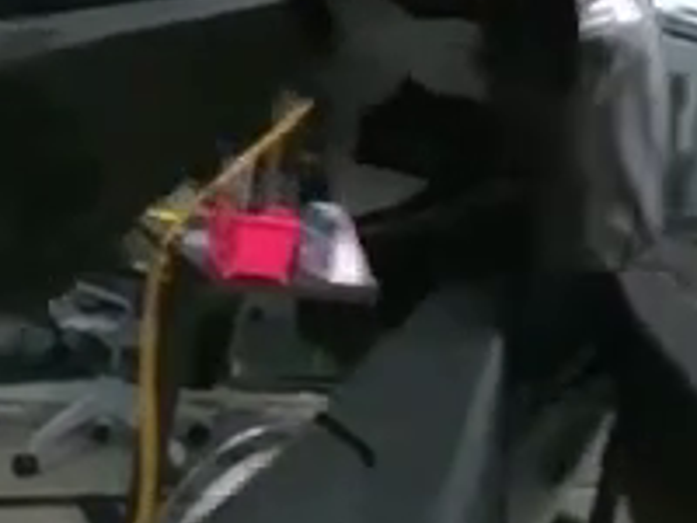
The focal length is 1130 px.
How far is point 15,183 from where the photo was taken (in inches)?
6.96

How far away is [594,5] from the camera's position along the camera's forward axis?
0.349 ft

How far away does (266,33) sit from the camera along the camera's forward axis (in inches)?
6.33

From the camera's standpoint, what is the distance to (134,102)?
170 millimetres

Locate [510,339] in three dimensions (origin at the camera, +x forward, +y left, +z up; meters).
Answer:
(0.101, -0.015, -0.007)

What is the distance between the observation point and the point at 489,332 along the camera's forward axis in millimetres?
90

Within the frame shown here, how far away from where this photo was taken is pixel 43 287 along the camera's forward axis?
0.612 ft

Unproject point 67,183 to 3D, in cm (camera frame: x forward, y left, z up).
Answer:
(17.8, 4.3, 1.3)

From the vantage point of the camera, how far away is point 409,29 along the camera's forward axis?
0.417 feet

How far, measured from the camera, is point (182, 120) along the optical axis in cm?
17.0

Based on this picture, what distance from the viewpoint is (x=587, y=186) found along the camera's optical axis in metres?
0.106

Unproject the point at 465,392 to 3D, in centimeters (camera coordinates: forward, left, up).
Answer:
(7.9, -0.8, -0.9)
